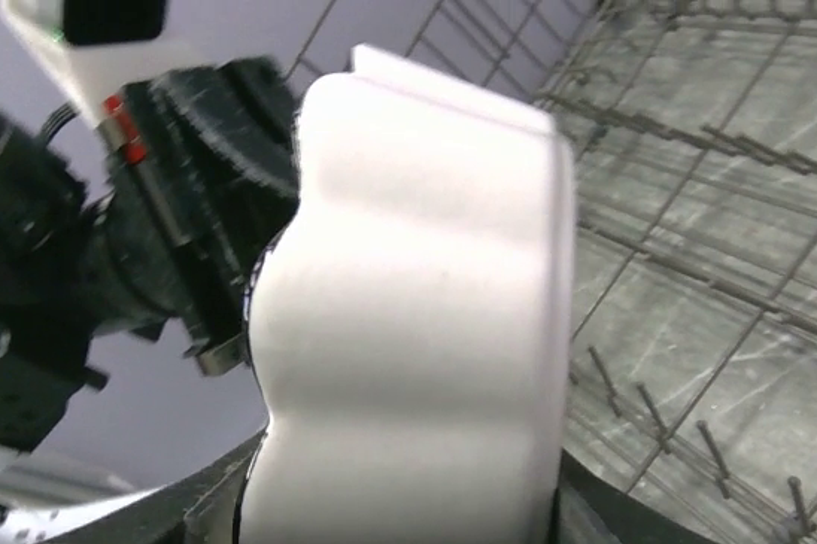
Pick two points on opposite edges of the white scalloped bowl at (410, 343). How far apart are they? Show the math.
Real size ≈ 4.7 cm
Edge pixels: (254, 359), (567, 377)
Size in the image = √((567 − 254)² + (377 − 359)²) = 314 px
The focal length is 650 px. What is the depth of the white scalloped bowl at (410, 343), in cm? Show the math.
Depth = focal length × real size ÷ size in the image = 650 × 4.7 ÷ 314 = 9.7 cm
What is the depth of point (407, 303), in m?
0.093
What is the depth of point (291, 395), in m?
0.090
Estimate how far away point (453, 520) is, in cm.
9.8
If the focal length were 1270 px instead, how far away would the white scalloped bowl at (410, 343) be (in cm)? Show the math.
Depth = focal length × real size ÷ size in the image = 1270 × 4.7 ÷ 314 = 19.0 cm
